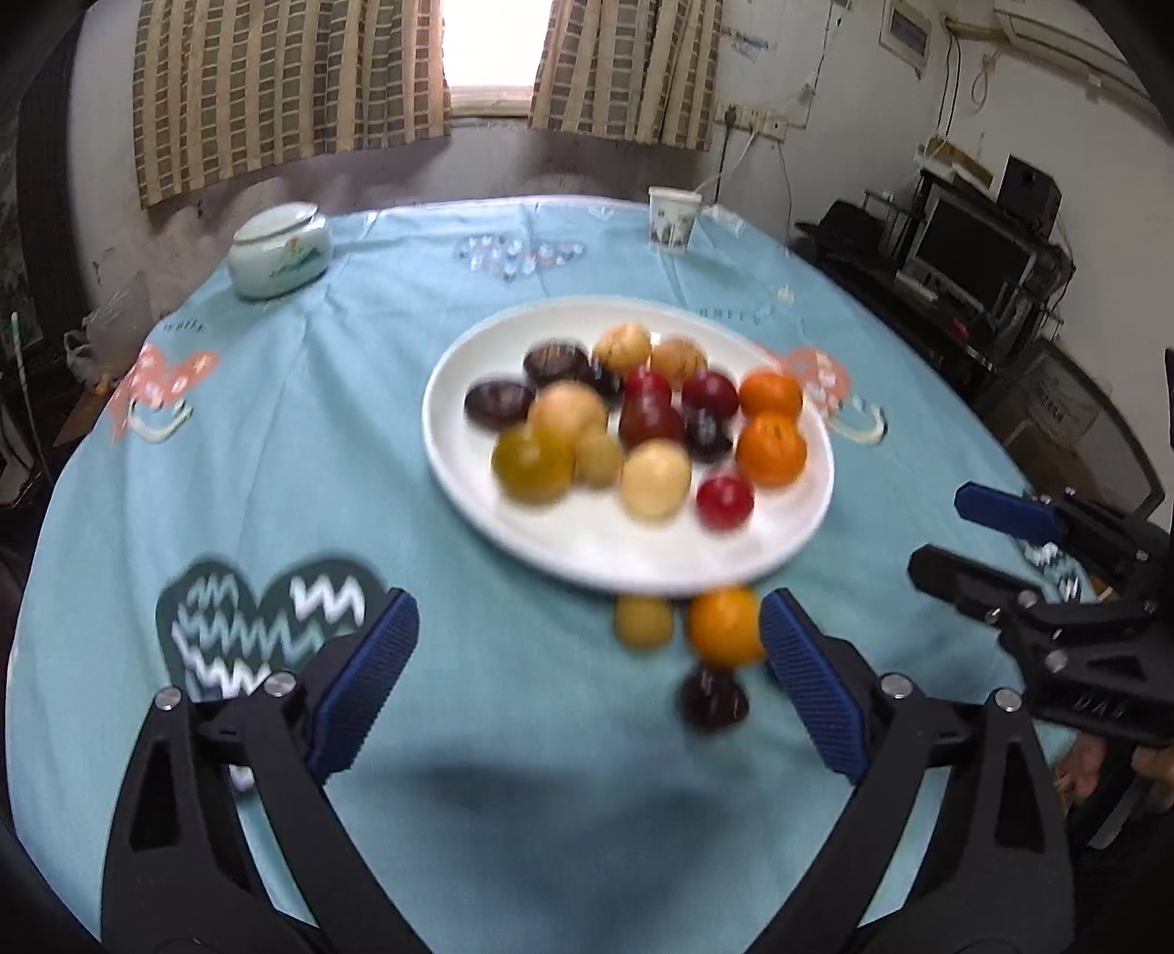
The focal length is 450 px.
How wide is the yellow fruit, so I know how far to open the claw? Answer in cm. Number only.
2.6

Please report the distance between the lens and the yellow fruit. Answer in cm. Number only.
18.4

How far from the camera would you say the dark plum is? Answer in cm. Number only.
16.2

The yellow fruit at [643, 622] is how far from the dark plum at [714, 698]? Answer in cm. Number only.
4.5

